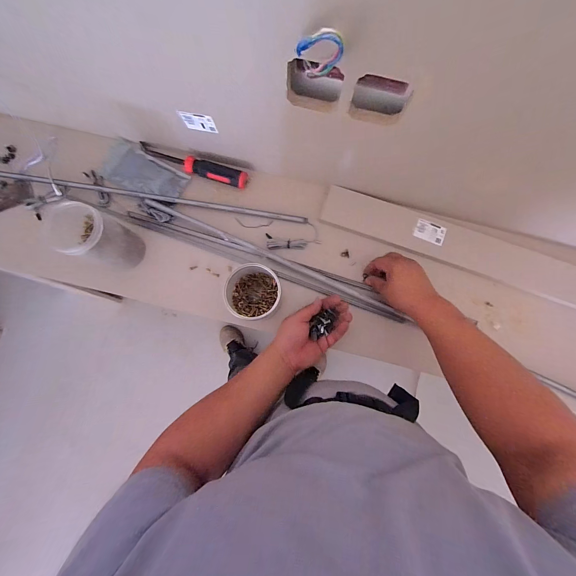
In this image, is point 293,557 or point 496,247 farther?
point 496,247

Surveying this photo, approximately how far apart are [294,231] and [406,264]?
0.756 feet

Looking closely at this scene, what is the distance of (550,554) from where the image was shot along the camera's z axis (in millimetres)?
199

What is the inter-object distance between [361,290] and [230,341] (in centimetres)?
102.3

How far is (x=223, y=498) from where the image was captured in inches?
10.30

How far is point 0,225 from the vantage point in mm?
653

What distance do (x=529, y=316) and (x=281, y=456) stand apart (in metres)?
0.590

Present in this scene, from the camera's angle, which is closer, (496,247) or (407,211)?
(407,211)

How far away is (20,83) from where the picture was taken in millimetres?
543

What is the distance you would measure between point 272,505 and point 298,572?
5.6cm

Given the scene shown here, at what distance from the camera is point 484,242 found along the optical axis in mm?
643

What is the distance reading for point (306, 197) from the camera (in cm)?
58.2

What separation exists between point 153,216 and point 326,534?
59.9 centimetres

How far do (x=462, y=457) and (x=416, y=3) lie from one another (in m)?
1.054

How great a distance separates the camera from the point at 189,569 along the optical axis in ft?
0.655

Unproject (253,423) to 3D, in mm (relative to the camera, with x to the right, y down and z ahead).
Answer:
(-55, 214, 435)

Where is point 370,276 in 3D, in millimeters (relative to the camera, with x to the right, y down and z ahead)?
(166, -22, 549)

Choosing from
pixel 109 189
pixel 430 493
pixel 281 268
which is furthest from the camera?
pixel 109 189

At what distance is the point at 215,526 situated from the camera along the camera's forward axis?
0.231 metres

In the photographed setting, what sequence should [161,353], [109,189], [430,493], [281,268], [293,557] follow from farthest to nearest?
[161,353] > [109,189] > [281,268] > [430,493] > [293,557]

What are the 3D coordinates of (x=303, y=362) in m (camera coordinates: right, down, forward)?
(0.027, 0.133, 0.490)

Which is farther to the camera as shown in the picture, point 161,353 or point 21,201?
point 161,353

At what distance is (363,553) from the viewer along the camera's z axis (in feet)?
0.667
